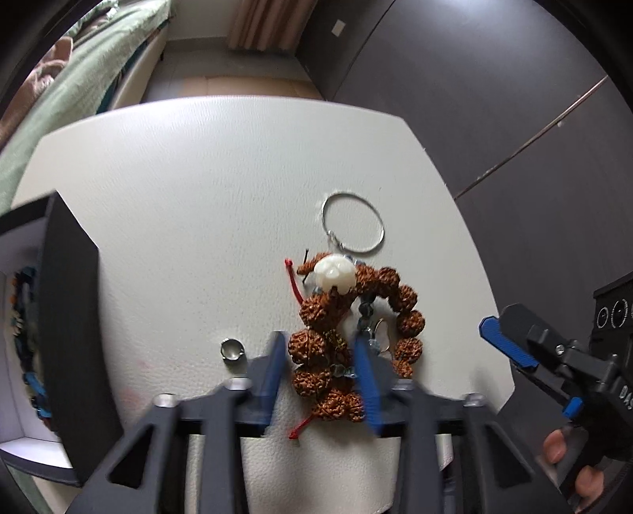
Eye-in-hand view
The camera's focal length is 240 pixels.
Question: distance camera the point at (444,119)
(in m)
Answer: Approximately 0.504 metres.

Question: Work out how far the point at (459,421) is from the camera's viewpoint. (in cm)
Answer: The depth is 5.8 centimetres.

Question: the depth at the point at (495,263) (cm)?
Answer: Roughly 48.6 centimetres from the viewpoint.

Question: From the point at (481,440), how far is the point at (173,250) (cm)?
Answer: They're about 16.1 centimetres apart.

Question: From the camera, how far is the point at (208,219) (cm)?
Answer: Around 13.5 centimetres.

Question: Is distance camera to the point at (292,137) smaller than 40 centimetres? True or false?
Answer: true

